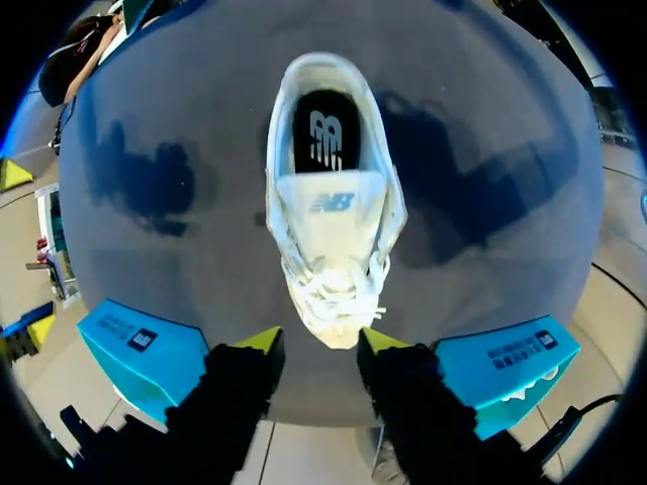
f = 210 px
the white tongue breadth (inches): 2.3
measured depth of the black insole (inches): 6.4
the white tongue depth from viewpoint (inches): 5.1
